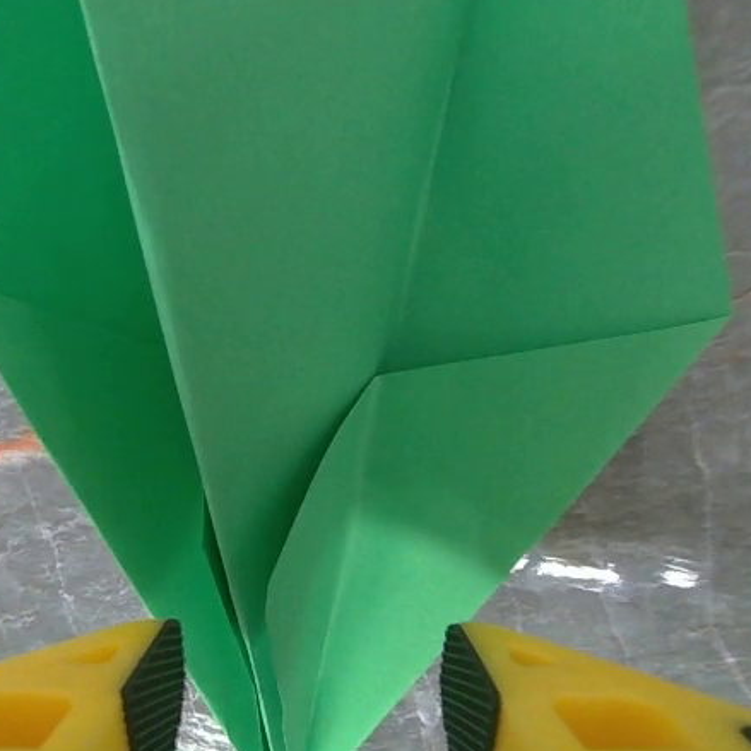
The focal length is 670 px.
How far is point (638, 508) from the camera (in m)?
0.11
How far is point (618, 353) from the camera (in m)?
0.10
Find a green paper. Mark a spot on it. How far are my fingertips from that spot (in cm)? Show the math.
Where the fingertips would meet: pixel (314, 649), depth ≈ 9.3 cm
Green paper: pixel (329, 276), depth ≈ 8.9 cm
Forward = object depth − fingertip depth = 8.9 − 9.3 = -0.4 cm
Right of the fingertips ≈ 0.2 cm
Down from the fingertips ≈ -5.1 cm
Straight-line distance = √(forward² + right² + down²) = √((-0.4)² + 0.2² + (-5.1)²) = 5.1 cm
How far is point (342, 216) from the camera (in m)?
0.09
